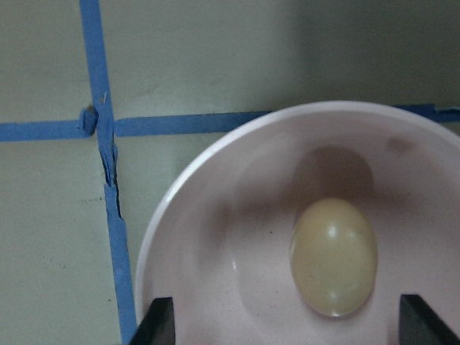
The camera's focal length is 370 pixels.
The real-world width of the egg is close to 41 millimetres.
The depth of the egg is 170 millimetres.
